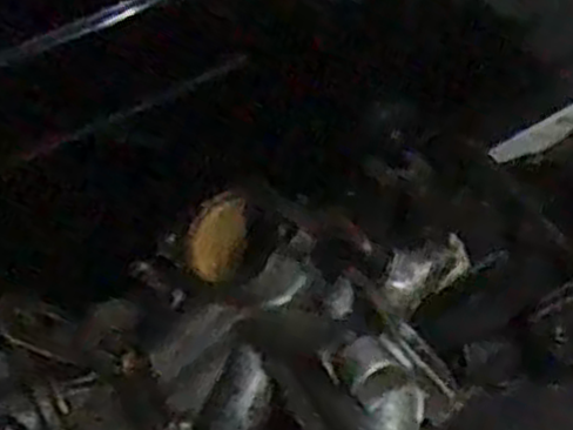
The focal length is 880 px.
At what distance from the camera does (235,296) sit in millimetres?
471

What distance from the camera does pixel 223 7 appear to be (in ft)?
2.216

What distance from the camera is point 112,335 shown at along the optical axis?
52.6cm

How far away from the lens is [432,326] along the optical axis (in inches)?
22.50

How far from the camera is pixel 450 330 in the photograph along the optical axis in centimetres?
57.4

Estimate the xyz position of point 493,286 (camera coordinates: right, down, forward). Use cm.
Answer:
(13.8, 4.7, 57.8)

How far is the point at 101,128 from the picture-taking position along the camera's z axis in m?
0.681

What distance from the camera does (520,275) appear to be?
22.83 inches

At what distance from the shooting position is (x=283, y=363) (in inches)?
18.31

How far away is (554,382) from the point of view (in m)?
0.511
